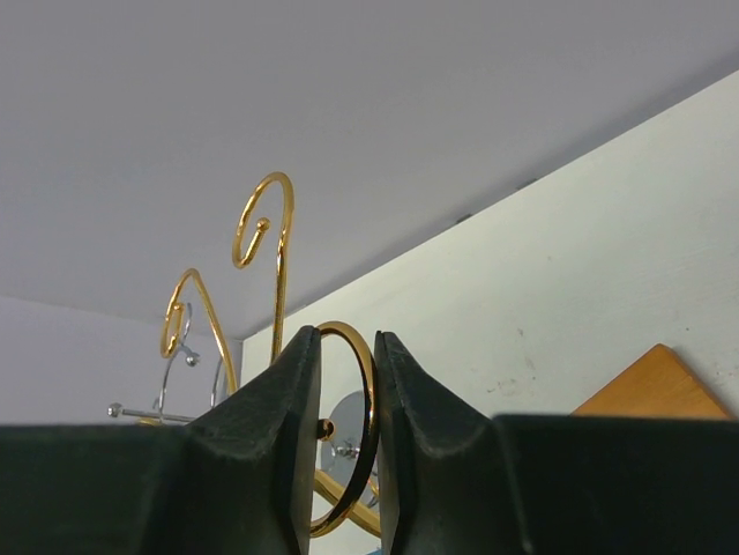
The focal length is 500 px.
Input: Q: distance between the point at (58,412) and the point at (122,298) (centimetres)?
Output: around 19.6 cm
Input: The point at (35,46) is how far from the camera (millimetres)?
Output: around 385 mm
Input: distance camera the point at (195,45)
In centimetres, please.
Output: around 38.9 cm
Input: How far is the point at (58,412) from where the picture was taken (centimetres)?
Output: around 75.6 cm
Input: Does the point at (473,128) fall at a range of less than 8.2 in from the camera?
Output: no
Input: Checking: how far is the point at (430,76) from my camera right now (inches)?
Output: around 16.8 in
